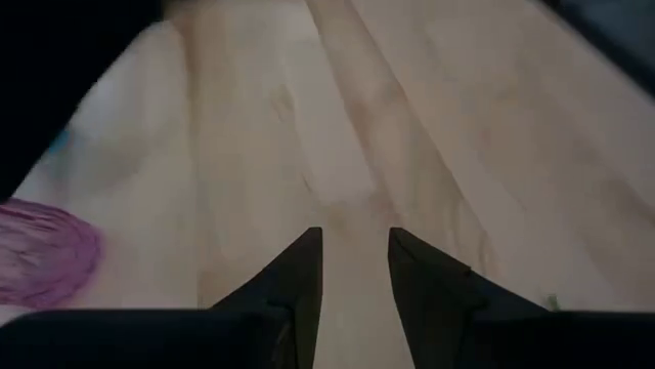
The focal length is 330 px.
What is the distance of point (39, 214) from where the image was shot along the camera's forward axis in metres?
0.214

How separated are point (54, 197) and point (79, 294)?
0.105m

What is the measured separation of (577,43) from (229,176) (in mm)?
300

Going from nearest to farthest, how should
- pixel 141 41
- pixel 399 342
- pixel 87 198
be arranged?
pixel 399 342
pixel 87 198
pixel 141 41

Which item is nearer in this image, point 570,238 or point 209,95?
point 570,238

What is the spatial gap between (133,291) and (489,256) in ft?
0.773

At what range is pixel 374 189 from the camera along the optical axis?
233mm

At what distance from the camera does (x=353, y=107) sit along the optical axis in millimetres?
275

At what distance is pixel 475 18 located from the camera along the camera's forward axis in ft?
0.990

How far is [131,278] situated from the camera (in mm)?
233

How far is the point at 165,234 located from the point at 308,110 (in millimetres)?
150

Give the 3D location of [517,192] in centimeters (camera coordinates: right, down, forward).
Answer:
(12.1, 0.3, 21.3)

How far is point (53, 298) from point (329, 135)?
22.5 centimetres

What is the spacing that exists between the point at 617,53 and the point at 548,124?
91 mm

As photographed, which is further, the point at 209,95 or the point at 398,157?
the point at 209,95

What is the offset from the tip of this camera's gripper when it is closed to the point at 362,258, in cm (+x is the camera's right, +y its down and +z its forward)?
(1.1, 2.6, 10.1)

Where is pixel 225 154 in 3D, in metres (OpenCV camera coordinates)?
(-0.086, -0.027, 0.275)

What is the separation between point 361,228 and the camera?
8.68 inches

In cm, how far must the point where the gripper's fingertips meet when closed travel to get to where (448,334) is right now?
4.7

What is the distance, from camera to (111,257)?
0.804 ft

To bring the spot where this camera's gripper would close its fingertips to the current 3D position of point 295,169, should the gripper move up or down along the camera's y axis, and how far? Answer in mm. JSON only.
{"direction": "up", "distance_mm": 33}

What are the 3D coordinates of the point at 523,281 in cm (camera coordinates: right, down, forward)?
(11.0, 5.3, 18.7)

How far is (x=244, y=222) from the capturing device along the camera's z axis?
23.9 centimetres

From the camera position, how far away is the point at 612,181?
20.5cm

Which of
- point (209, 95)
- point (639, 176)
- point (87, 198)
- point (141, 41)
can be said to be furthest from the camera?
point (141, 41)

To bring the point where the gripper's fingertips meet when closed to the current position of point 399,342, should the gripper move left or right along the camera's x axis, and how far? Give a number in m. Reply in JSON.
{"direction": "right", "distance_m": 0.029}

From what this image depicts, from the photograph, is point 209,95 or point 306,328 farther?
point 209,95
